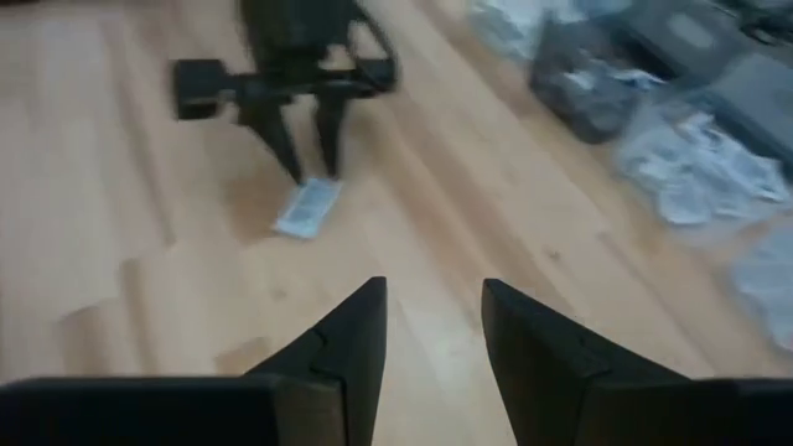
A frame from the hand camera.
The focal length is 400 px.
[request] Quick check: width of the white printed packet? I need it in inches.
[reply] 1.4
